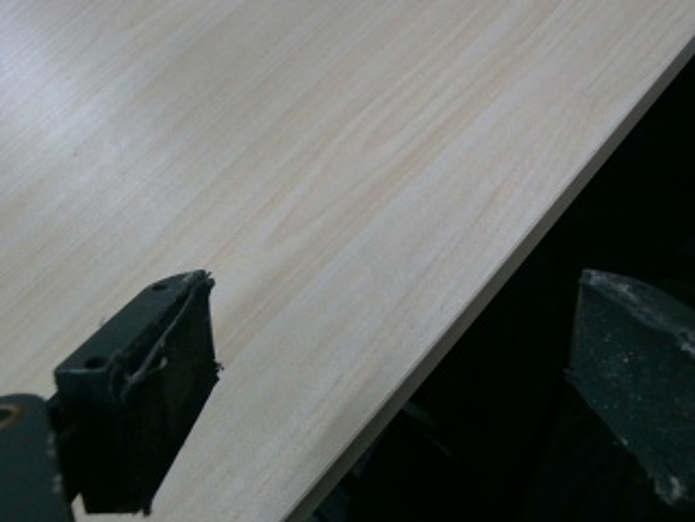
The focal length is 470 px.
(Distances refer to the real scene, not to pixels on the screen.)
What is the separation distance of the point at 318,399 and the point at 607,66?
14.7cm

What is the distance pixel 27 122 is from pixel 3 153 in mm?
19

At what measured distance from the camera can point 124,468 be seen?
2.60 inches

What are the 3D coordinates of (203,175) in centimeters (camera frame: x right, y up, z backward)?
(-5.7, 3.4, -18.6)

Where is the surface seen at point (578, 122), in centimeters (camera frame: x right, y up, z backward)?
(7.6, 4.5, -15.4)

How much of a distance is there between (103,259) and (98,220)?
0.020m

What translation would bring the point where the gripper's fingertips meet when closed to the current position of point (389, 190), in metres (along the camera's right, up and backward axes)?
(0.003, 0.031, -0.047)

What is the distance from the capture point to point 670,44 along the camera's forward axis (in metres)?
0.159

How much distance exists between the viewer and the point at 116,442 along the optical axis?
6.5cm

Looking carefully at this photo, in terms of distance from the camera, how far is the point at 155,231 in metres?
0.179

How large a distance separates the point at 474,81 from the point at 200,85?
121 millimetres

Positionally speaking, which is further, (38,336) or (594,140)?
(38,336)

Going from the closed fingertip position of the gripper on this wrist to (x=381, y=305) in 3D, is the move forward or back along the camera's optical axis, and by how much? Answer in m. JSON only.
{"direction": "forward", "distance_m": 0.028}

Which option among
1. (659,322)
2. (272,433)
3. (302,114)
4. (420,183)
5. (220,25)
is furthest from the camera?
(220,25)

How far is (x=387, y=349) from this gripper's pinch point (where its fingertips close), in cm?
2.8

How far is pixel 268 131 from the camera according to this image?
0.618 feet

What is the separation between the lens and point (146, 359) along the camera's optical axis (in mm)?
71

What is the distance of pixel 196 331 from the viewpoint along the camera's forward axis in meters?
0.089

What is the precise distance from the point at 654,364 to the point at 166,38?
0.253 metres

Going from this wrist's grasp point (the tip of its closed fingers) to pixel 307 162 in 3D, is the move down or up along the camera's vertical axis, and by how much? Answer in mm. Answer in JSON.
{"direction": "up", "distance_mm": 44}

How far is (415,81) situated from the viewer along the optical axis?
0.592ft

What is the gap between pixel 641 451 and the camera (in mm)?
74

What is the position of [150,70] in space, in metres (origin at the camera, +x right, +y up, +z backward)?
(-0.095, 0.092, -0.229)

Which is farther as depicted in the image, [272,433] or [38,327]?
[38,327]

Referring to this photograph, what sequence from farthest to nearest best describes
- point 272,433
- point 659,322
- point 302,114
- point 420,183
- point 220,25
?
1. point 220,25
2. point 302,114
3. point 420,183
4. point 272,433
5. point 659,322

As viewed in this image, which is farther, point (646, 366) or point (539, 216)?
point (539, 216)

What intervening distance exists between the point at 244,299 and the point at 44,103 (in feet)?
0.570
